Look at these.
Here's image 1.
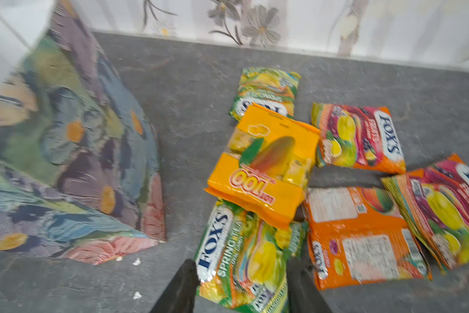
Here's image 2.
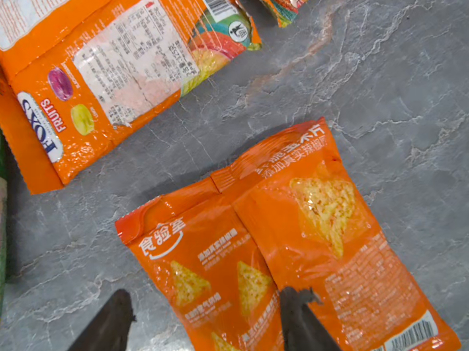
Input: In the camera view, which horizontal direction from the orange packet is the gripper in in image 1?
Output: Left
